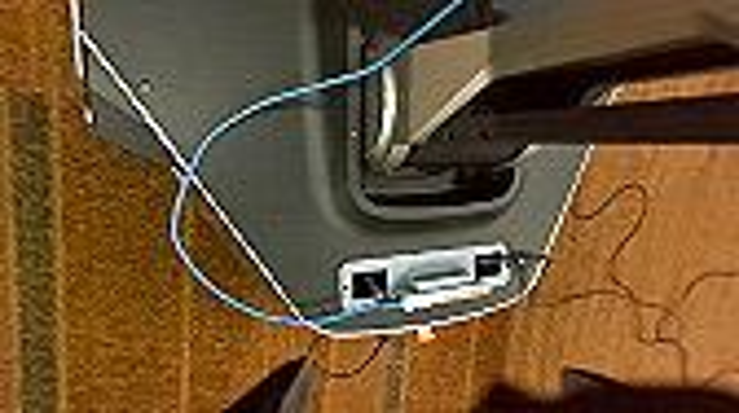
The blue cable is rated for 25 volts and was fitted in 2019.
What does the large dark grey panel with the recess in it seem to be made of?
It seems to be made of plastic.
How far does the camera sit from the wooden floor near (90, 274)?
62.4 cm
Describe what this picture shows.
A dark grey device with pale edges and a panel of ports has a blue cable looping across it, above an orange-brown floor with thin dark wires.
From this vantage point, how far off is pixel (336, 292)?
41.3 cm
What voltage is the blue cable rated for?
The blue cable is rated for 25 volts.
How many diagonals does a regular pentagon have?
A regular pentagon has five diagonals.
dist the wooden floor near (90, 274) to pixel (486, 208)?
60.3 cm
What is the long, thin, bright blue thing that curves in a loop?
It is a cable.
